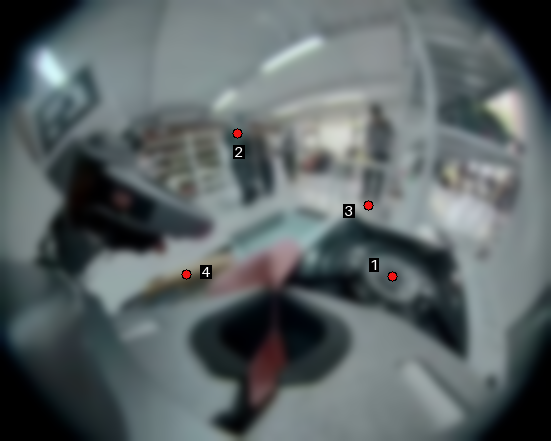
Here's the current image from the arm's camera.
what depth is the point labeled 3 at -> Estimated at 2.05 metres.
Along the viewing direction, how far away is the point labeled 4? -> Approximately 0.18 metres.
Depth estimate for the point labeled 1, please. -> Around 0.12 metres.
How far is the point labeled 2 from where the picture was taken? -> Looks like 2.01 metres.
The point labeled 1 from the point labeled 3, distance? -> Straight line: 2.48 metres.
